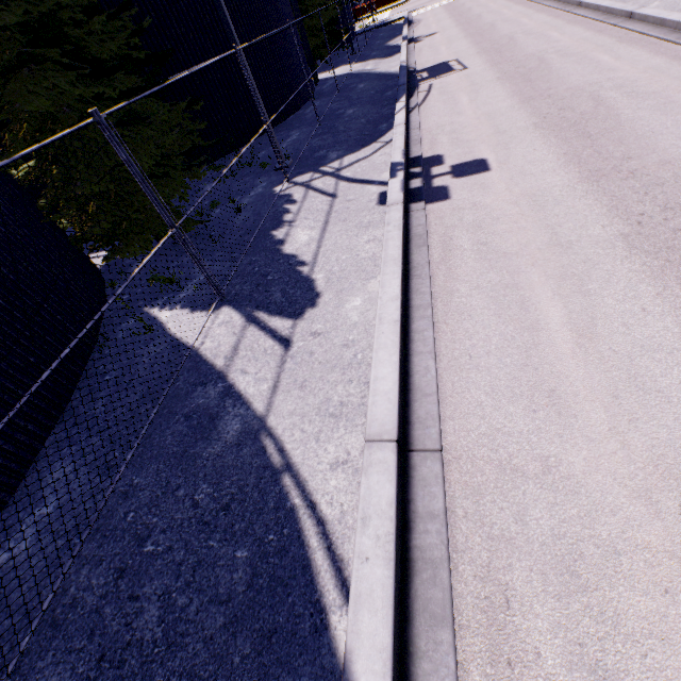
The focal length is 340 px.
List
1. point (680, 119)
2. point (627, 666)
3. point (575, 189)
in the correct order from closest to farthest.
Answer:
1. point (627, 666)
2. point (575, 189)
3. point (680, 119)

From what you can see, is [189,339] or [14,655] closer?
[14,655]

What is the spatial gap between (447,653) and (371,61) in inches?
1084

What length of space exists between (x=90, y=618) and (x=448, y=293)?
213 inches

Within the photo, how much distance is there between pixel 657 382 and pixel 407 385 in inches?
93.1

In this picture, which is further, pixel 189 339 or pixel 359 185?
pixel 359 185

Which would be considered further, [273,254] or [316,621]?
[273,254]

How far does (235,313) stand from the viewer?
19.8 ft

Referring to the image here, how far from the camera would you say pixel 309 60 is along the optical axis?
1734 cm

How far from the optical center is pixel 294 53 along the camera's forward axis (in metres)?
16.4

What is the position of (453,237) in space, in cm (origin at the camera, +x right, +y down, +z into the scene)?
(194, -176, 584)

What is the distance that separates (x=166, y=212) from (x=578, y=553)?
6362 mm

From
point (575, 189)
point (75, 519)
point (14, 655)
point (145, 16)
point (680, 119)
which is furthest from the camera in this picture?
point (145, 16)

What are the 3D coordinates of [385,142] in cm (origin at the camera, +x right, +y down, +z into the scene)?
(143, -627, 1076)

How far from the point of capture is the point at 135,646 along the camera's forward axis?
10.1ft

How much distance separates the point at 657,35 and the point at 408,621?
49.8 feet

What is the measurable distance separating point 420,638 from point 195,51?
57.0ft

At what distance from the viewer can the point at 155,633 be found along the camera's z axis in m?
3.14

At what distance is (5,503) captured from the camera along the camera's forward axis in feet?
14.6

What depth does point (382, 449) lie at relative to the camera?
3291 millimetres

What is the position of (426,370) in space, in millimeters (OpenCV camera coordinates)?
(1016, 360, 4039)

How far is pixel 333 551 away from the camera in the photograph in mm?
3256

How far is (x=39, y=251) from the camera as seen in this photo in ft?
21.1
